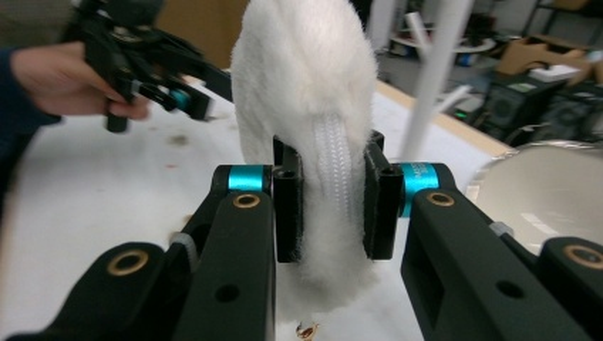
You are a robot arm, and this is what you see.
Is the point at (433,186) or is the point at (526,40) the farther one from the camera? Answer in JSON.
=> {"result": "point at (526,40)"}
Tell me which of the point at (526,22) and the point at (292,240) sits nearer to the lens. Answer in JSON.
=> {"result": "point at (292,240)"}
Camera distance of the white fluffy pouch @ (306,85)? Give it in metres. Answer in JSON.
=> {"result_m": 0.10}
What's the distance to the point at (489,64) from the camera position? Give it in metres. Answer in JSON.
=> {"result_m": 2.63}
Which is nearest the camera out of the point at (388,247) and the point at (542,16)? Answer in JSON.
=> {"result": "point at (388,247)"}
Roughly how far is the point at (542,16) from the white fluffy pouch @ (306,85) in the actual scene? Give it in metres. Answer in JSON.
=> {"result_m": 3.46}
